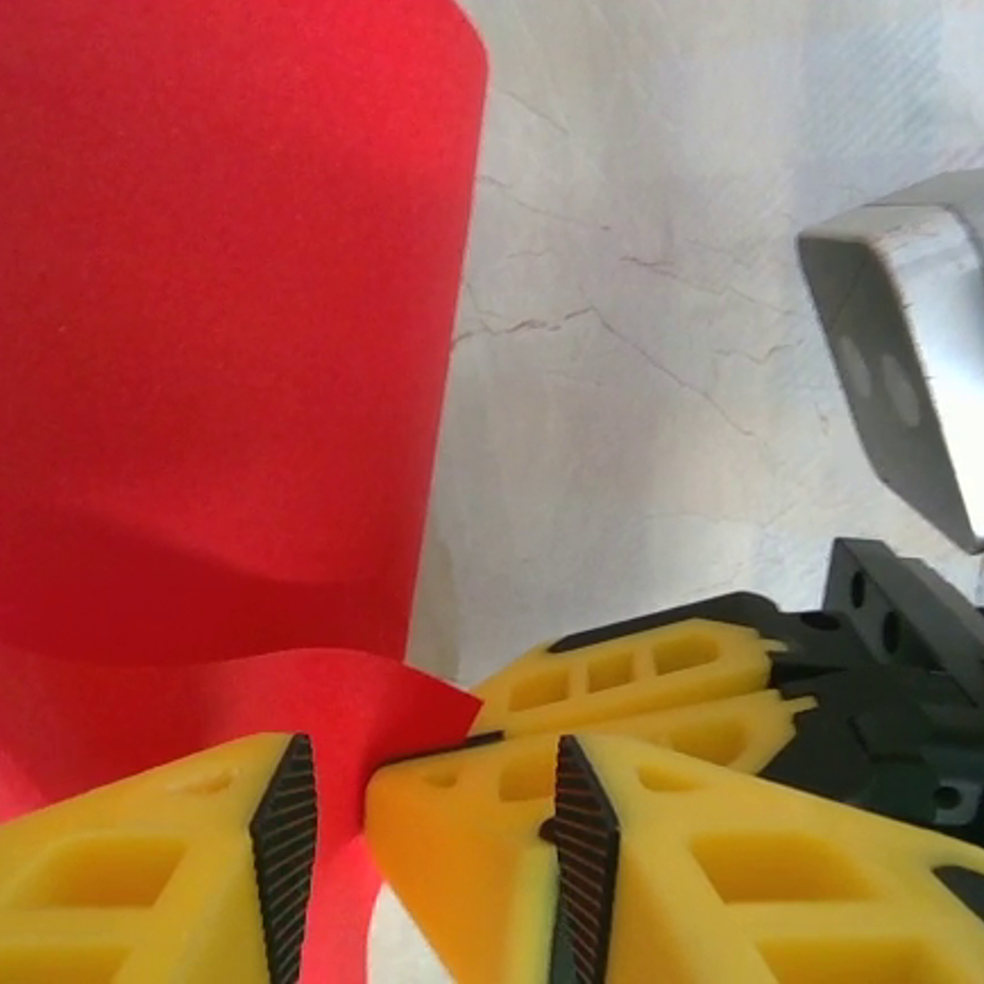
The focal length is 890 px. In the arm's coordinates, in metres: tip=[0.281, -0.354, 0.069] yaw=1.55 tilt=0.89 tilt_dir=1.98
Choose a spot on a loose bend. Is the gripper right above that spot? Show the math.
Loose bend: at (146, 282)
Spot straight below the gripper: (186, 673)
Offset right in the picture ≈ -0.002 m
Offset up in the picture ≈ 0.054 m
Picture right, in the arm's axes = (cos(yaw), sin(yaw)) = (cos(1.55), sin(1.55)) = (0.021, 1.000)
Picture up, in the arm's axes = (-sin(yaw), cos(yaw)) = (-1.000, 0.021)
Move = offset right * picture right + offset up * picture up = -0.002 * (0.021, 1.000) + 0.054 * (-1.000, 0.021) = (-0.054, -0.001) m
Target = tip + move = (0.281, -0.354) + (-0.054, -0.001) = (0.227, -0.355) m
Length of the move = sqrt((-0.054)^2 + (-0.001)^2) = 0.054 m
Lined up (within 0.02 m)? 0.054 >= 0.02, so no
